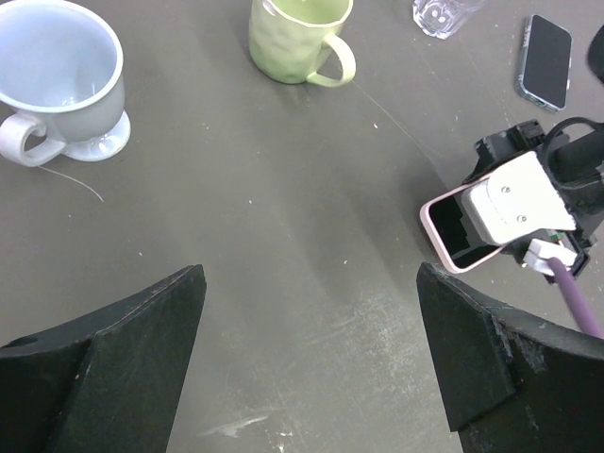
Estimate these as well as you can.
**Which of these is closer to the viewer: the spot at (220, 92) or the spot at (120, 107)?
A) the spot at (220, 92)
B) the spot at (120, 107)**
B) the spot at (120, 107)

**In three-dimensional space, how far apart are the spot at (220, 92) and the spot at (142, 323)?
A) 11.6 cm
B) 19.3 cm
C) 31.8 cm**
C) 31.8 cm

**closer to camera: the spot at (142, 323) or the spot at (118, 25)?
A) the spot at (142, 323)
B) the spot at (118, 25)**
A) the spot at (142, 323)

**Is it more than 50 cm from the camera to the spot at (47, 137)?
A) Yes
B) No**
B) No

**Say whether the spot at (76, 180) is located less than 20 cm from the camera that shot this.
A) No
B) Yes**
A) No

